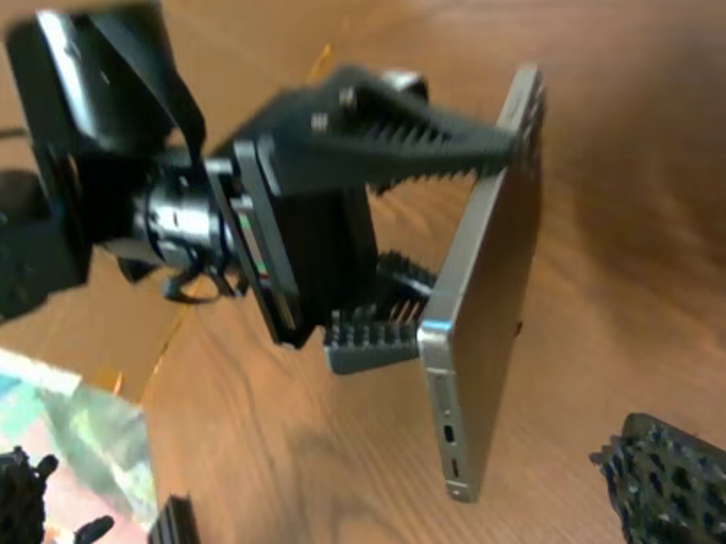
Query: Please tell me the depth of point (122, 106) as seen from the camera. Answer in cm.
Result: ~23.2 cm
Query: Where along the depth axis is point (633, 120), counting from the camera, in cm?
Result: ~36.0 cm
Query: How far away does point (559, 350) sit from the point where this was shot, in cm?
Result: ~33.3 cm
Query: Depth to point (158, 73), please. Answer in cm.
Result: ~23.4 cm
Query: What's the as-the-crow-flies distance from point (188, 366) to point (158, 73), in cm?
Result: ~64.5 cm
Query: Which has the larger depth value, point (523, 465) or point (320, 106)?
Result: Point (523, 465)
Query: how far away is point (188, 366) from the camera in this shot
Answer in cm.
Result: ~81.6 cm
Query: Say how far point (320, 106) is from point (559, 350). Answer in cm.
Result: ~20.9 cm
